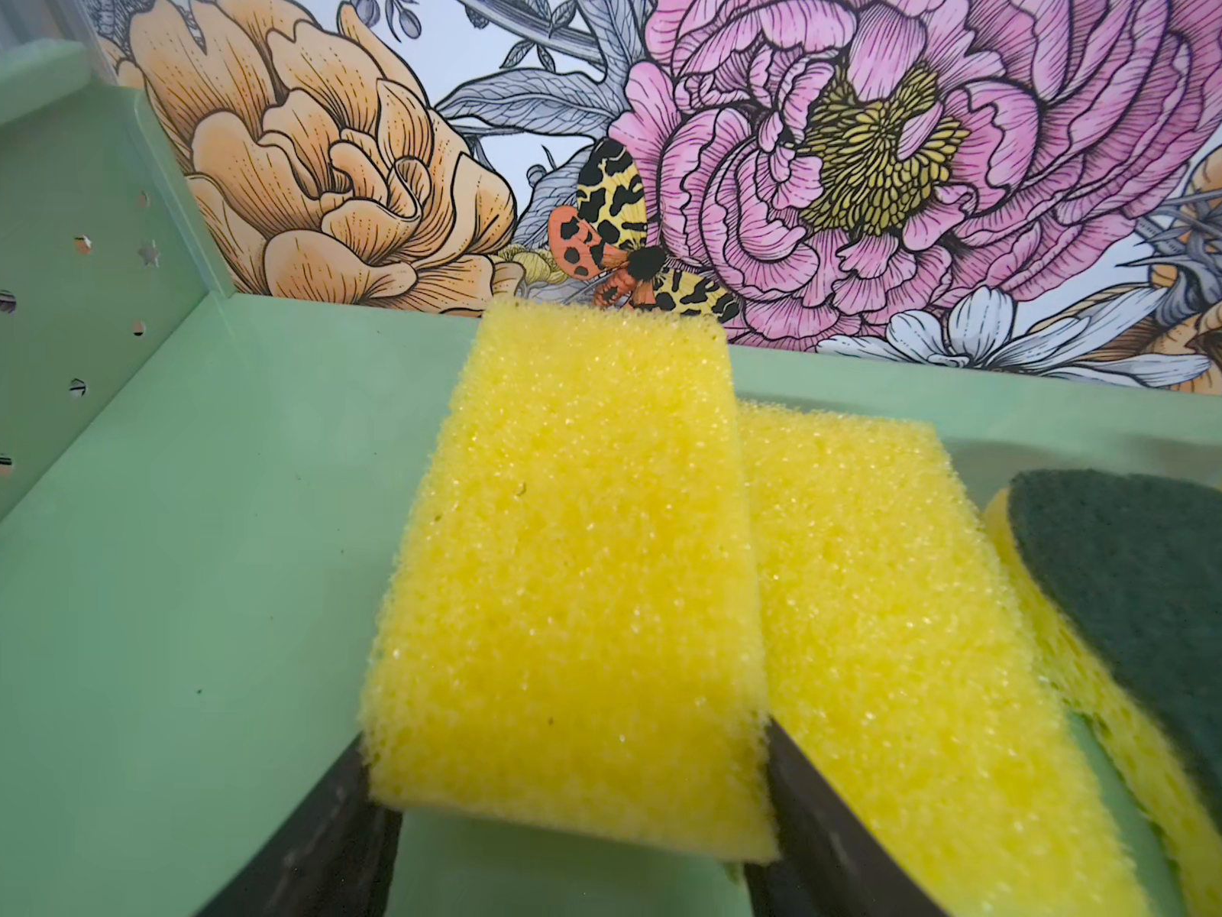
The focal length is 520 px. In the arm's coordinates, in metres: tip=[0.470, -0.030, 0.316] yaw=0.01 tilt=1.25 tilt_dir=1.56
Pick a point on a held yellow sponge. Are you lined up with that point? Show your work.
Held yellow sponge: pixel (573, 555)
Going straight down, the gripper lands at: (568, 740)
Error right in the image ~ 0.000 m
Error up in the image ~ 0.025 m
Image right, in the arm's axes = (cos(yaw), sin(yaw)) = (cos(0.01), sin(0.01)) = (1.000, 0.010)
Image up, in the arm's axes = (-sin(yaw), cos(yaw)) = (-0.010, 1.000)
Move = error right * image right + error up * image up = 0.000 * (1.000, 0.010) + 0.025 * (-0.010, 1.000) = (0.000, 0.025) m
Goal = tip + move = (0.470, -0.030) + (0.000, 0.025) = (0.470, -0.005) m
Length of the move = sqrt(0.000**2 + 0.025**2) = 0.025 m
Lined up (within 0.02 m)? 0.025 >= 0.02, so no
